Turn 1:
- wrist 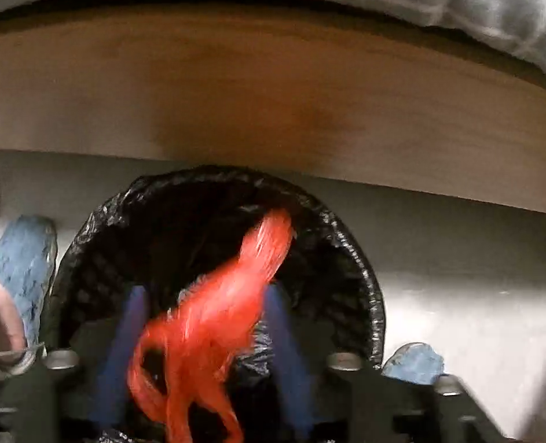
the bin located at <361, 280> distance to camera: 27.9 centimeters
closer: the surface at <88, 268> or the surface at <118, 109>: the surface at <118, 109>
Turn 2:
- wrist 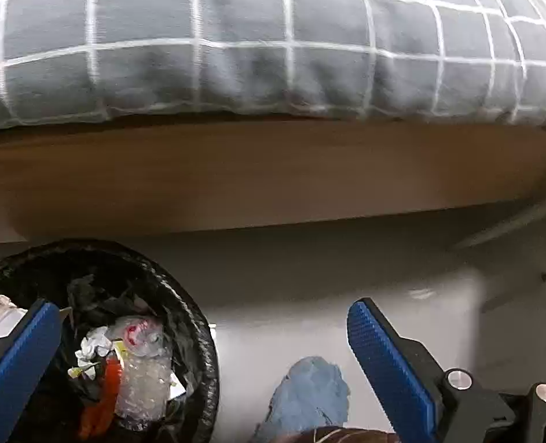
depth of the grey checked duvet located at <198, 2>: 14.1 centimeters
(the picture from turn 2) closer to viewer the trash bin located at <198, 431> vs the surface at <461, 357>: the trash bin located at <198, 431>
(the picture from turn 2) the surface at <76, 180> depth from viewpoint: 23.6 centimeters
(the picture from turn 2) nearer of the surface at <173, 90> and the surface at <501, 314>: the surface at <173, 90>
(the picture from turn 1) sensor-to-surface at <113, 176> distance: 54.6 centimeters
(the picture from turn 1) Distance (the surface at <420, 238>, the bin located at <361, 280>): 33.3 centimeters
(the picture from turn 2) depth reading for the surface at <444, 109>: 20.2 centimeters
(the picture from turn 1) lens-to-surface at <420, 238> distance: 56.1 centimeters
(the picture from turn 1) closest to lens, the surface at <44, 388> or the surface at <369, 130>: the surface at <44, 388>
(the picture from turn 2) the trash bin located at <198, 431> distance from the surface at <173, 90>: 27.6 centimeters
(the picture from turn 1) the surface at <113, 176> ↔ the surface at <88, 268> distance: 30.7 centimeters
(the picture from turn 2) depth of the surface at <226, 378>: 53.6 centimeters
